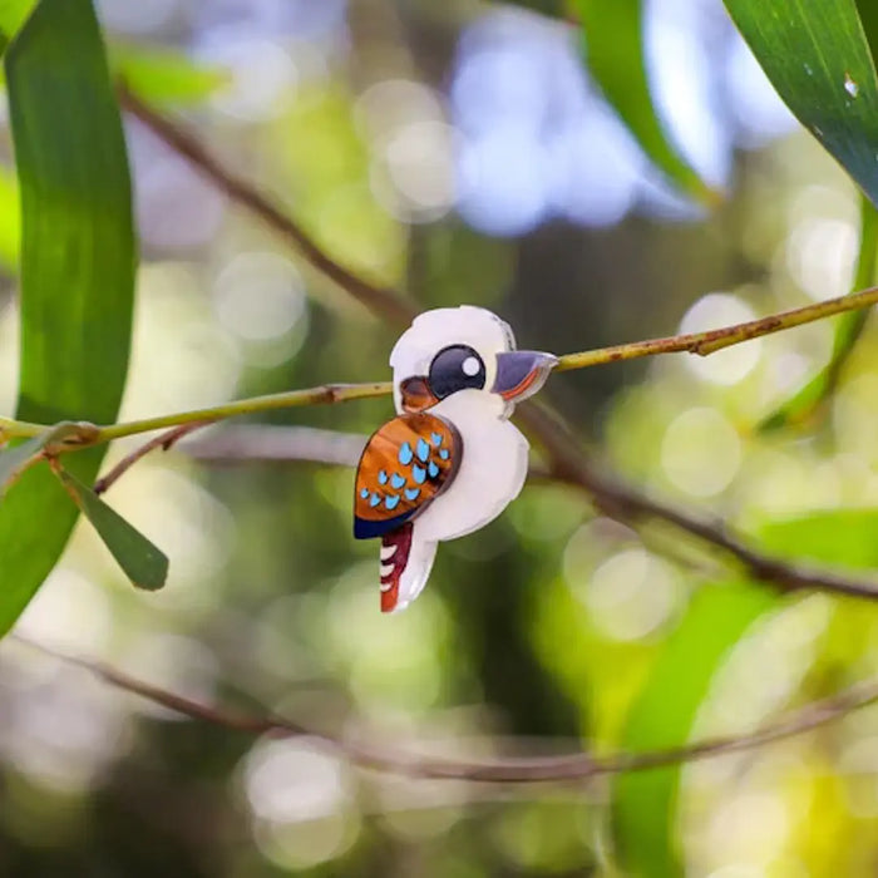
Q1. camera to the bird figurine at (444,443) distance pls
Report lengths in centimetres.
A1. 26.0 centimetres

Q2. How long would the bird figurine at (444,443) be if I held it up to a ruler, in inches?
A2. 2.0 inches

